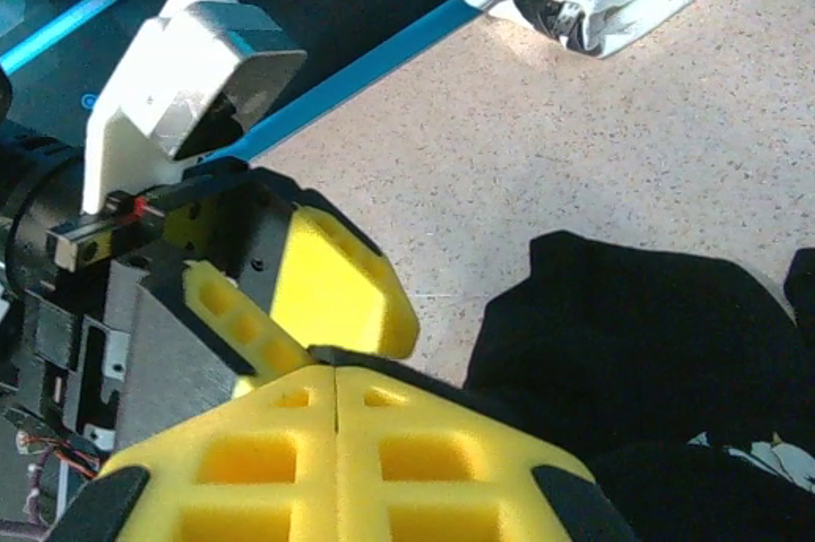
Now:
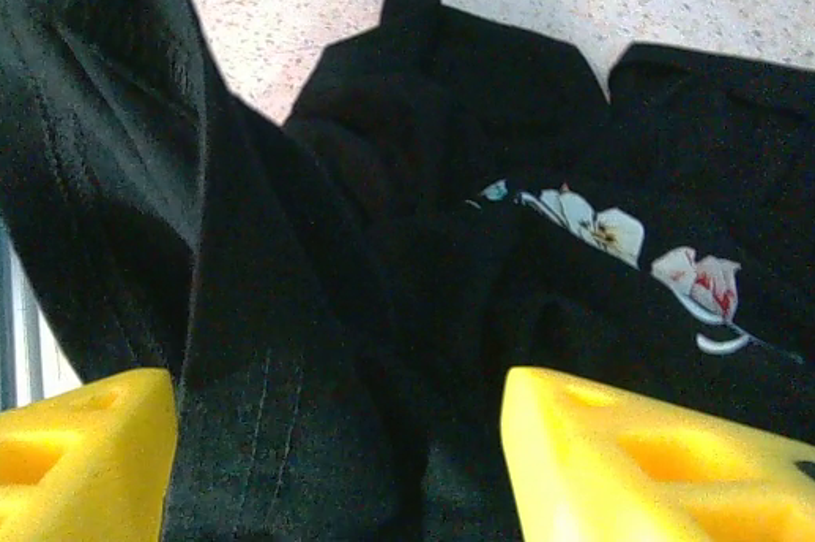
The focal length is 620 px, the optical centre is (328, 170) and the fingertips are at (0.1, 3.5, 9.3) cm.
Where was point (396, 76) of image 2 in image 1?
[564, 335]
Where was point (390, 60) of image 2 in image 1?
[553, 319]
